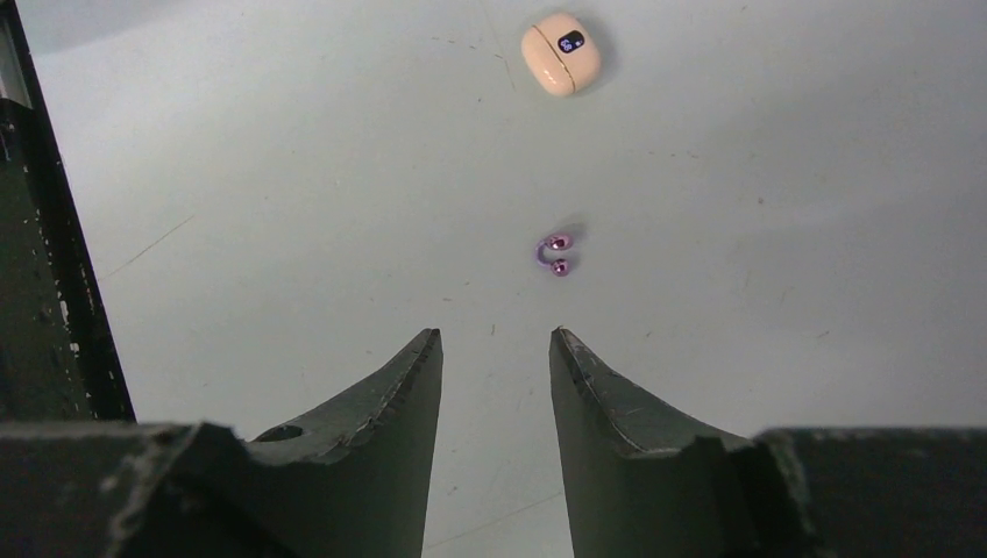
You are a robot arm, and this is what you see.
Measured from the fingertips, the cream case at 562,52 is 25.3 centimeters away.
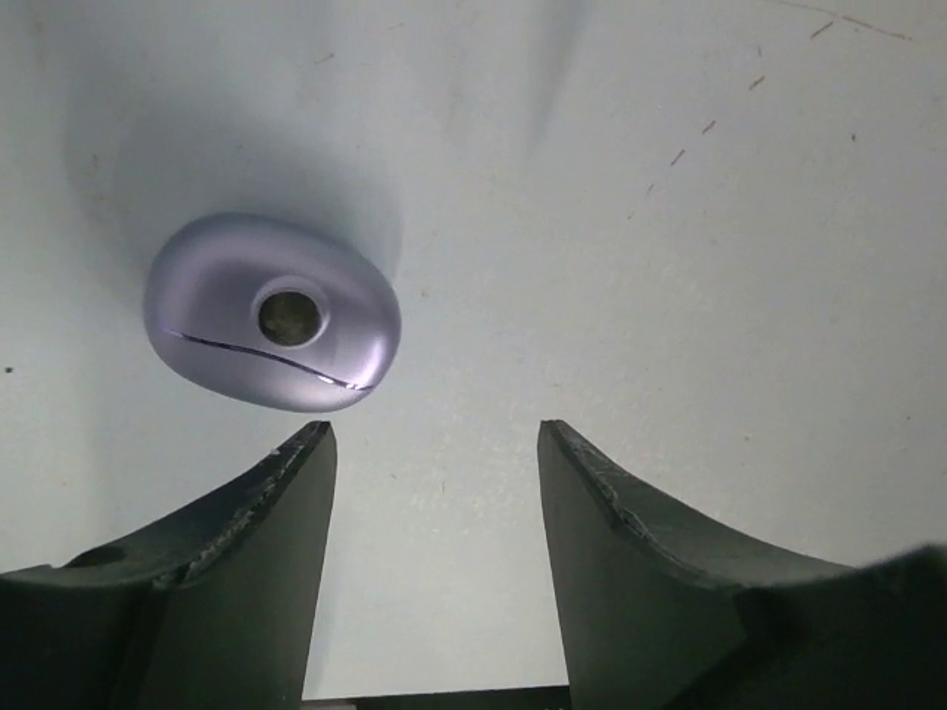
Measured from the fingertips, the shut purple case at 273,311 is 4.9 centimeters away.
